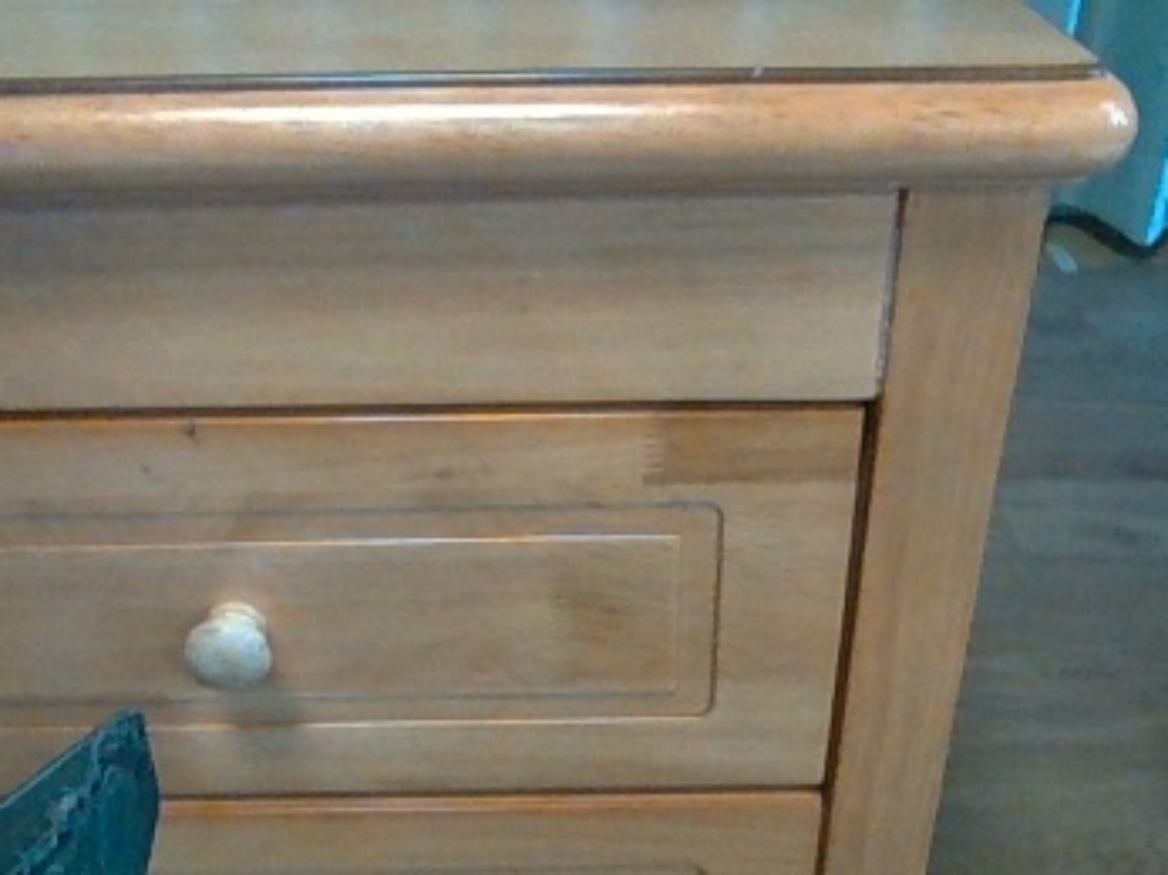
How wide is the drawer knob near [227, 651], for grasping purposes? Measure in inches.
Approximately 0.9 inches.
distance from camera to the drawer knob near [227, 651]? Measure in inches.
Approximately 15.2 inches.
